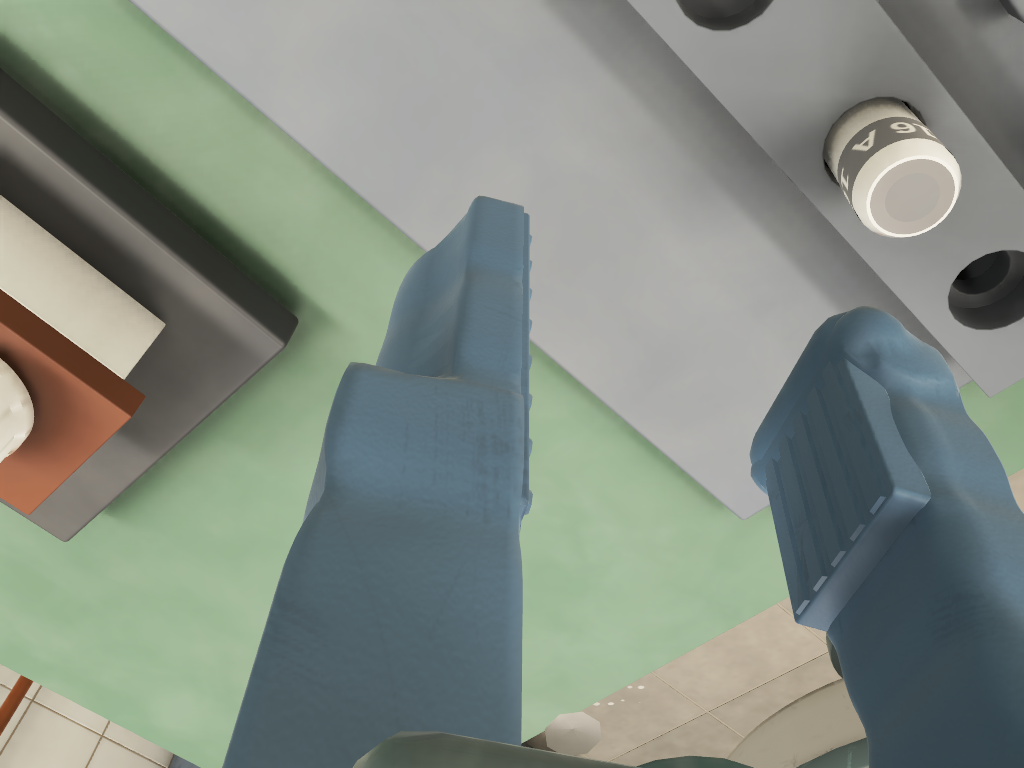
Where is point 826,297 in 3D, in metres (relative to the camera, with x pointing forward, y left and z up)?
(0.257, -0.092, 0.025)

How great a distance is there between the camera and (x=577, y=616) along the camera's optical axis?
14.20 inches

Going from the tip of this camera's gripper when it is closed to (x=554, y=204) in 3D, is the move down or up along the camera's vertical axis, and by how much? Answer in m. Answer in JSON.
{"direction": "up", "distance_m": 0.035}

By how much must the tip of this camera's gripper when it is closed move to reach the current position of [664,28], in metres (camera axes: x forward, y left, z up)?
(0.048, -0.035, 0.065)

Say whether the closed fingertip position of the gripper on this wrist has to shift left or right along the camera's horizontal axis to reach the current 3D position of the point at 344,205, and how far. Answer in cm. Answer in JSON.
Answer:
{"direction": "left", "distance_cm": 5.0}

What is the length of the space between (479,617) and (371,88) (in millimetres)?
192

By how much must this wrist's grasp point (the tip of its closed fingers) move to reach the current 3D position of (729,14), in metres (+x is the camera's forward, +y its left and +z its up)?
(0.057, -0.052, 0.071)

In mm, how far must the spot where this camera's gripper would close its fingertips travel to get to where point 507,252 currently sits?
25

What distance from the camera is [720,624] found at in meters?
0.357

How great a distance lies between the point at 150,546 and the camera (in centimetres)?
35.5

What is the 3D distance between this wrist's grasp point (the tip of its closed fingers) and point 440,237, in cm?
11.1

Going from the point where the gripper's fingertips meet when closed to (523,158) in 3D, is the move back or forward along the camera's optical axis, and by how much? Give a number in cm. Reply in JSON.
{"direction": "forward", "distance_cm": 9.0}

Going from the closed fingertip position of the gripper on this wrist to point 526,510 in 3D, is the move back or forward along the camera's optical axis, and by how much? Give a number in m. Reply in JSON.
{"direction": "back", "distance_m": 0.060}

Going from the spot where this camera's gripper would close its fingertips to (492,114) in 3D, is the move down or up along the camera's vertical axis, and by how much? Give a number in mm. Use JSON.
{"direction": "up", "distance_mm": 56}

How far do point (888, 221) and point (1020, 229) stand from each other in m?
0.055

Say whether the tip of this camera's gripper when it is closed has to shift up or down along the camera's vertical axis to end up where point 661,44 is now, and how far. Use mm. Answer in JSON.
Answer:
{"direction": "up", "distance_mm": 70}

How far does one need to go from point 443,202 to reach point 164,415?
0.120 meters

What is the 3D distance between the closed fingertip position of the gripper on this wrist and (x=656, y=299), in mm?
121

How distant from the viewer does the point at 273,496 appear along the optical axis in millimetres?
334

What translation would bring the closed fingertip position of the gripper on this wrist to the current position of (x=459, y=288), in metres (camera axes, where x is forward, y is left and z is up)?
(-0.034, 0.006, -0.003)
